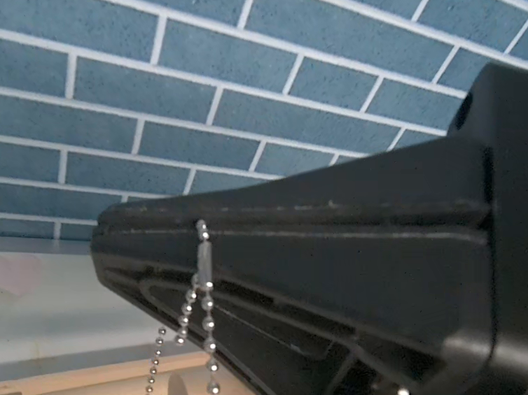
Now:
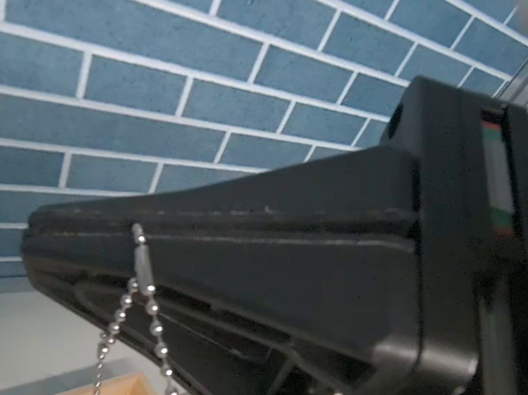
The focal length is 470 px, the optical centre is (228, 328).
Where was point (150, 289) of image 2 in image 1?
moved
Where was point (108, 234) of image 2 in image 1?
moved
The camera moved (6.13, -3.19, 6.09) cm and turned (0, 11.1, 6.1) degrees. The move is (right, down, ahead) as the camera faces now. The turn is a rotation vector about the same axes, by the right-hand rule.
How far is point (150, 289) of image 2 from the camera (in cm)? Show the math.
Same point in image 1: it moved, so can't triangulate
Estimated depth ~ 8.9 cm
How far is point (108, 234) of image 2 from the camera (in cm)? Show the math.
Same point in image 1: it moved, so can't triangulate
Estimated depth ~ 9.5 cm
